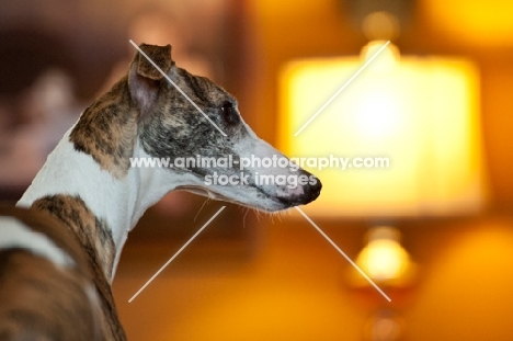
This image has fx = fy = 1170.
Not the length, the width: how wide is the lampshade in meters? No need to be exact. Leave out the unit.
0.4

What distance is the lampshade from the camera at in meters? No need to be exact. Leave out the unit.
2.2

